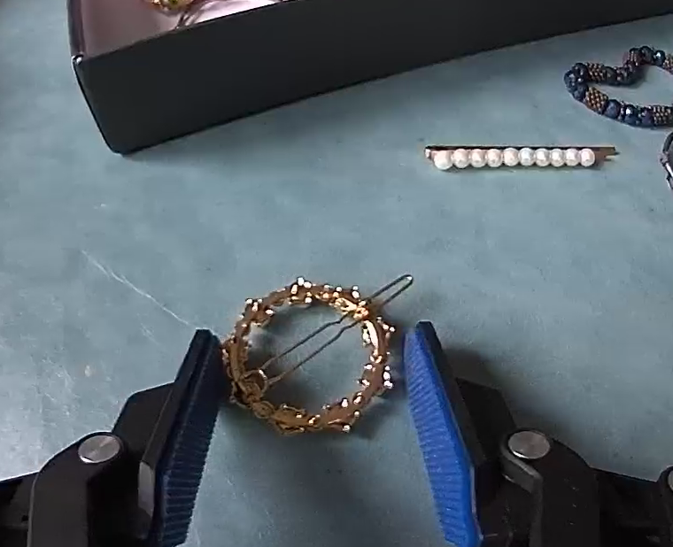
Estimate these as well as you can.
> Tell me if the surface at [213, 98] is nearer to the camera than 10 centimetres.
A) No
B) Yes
A
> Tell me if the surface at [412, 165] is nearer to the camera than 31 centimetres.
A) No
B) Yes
B
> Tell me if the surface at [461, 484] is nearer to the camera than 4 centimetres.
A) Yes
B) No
B
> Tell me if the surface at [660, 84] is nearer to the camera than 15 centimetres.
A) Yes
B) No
B
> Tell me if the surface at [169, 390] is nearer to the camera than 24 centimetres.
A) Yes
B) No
A
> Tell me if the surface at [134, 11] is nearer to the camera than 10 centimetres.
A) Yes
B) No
B
